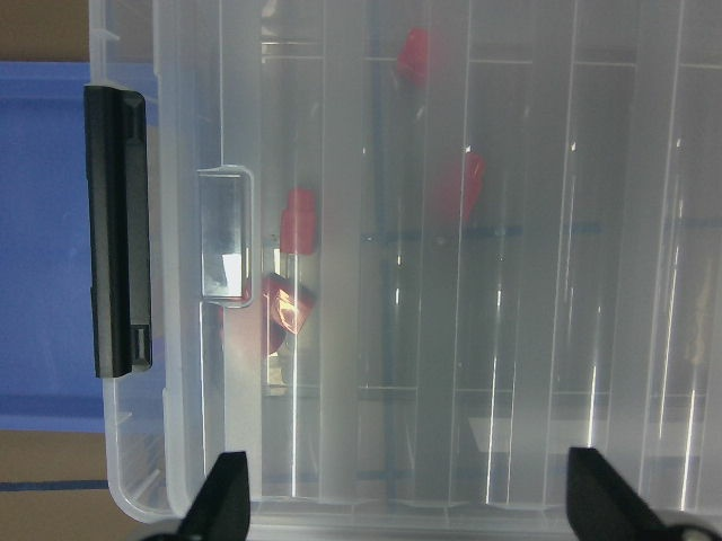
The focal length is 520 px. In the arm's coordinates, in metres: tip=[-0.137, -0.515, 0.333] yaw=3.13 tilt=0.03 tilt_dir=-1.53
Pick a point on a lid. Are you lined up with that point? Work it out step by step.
Lid: pixel (299, 220)
Where the gripper would land: (380, 303)
Error right in the image ≈ -0.049 m
Error up in the image ≈ 0.075 m
Image right, in the arm's axes = (cos(yaw), sin(yaw)) = (cos(3.13), sin(3.13)) = (-1.000, 0.012)
Image up, in the arm's axes = (-sin(yaw), cos(yaw)) = (-0.012, -1.000)
Move = error right · image right + error up · image up = -0.049 · (-1.000, 0.012) + 0.075 · (-0.012, -1.000) = (0.048, -0.076) m
New position = tip + move = (-0.137, -0.515) + (0.048, -0.076) = (-0.089, -0.591) m
Distance to move = √(0.048² + (-0.076)²) = 0.090 m
Lined up (within 0.02 m)? 0.090 ≥ 0.02, so no
